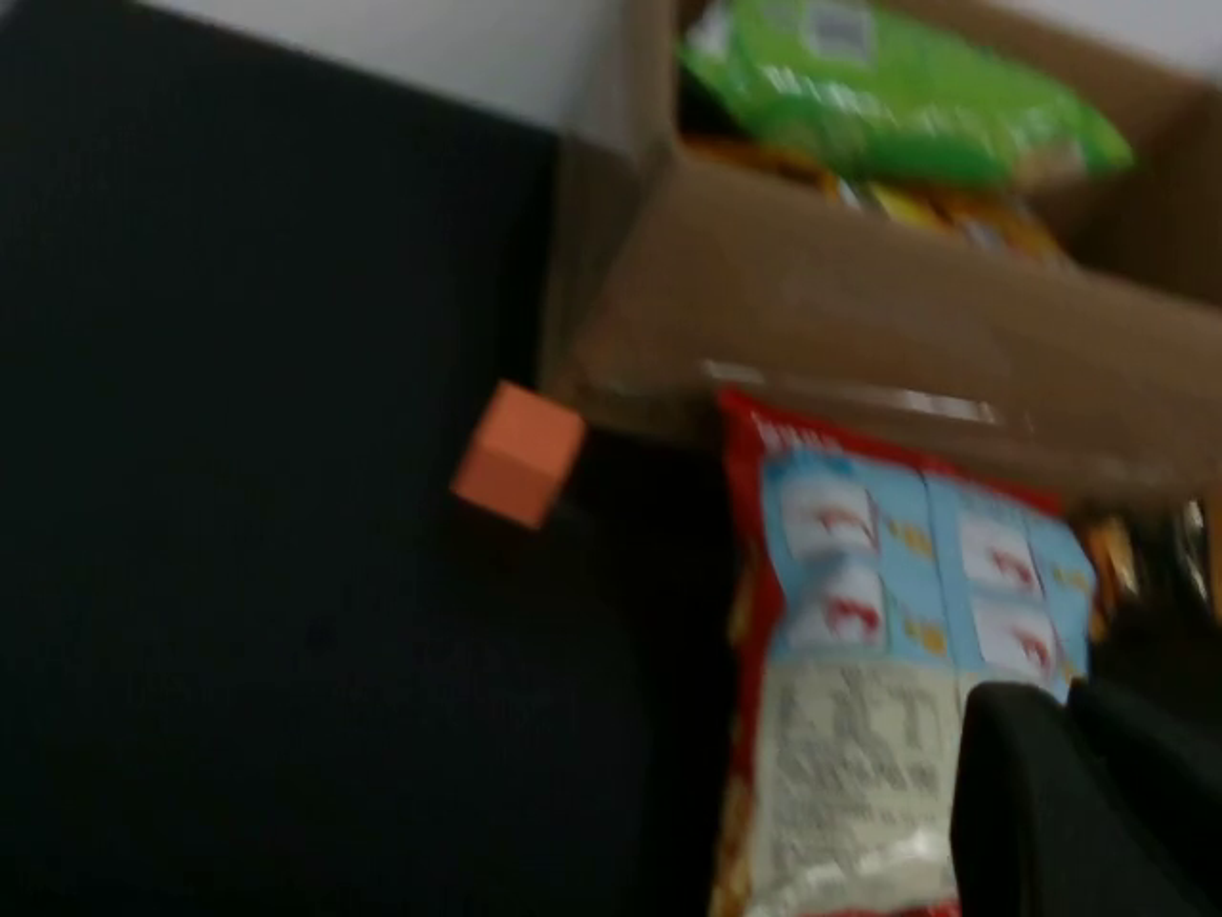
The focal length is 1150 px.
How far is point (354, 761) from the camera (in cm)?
38.3
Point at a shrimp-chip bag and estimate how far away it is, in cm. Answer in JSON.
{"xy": [860, 652], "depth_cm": 38.2}
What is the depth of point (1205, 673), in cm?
56.1
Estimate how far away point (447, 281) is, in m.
0.539
